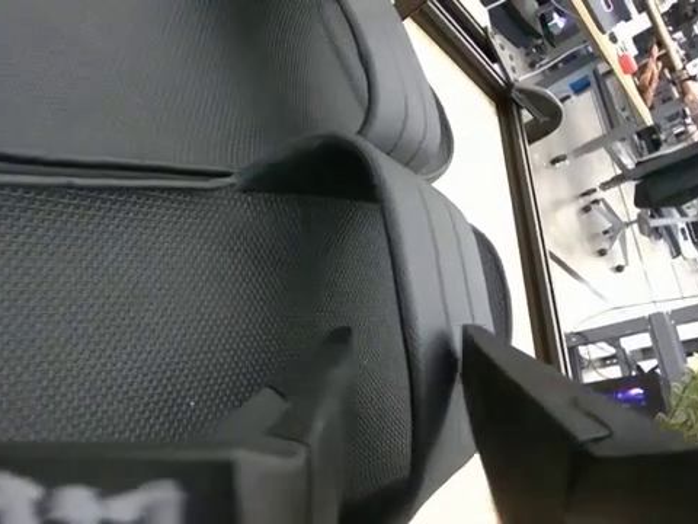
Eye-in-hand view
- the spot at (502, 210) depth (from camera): 43.0 centimetres
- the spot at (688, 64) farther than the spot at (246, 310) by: 276.7 centimetres
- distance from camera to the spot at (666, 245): 370.5 centimetres
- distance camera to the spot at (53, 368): 9.0 centimetres
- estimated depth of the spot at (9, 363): 8.6 centimetres
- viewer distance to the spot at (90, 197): 10.6 centimetres
